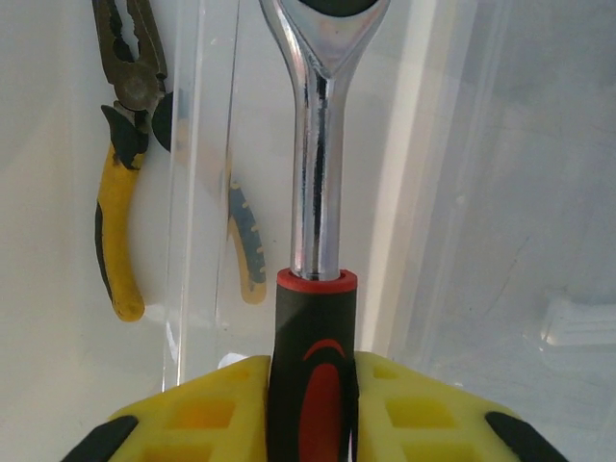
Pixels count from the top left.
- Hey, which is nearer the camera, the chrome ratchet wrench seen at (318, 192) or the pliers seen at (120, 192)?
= chrome ratchet wrench
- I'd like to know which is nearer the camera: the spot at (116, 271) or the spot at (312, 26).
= spot at (312, 26)
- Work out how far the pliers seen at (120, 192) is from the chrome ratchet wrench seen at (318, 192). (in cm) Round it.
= 12
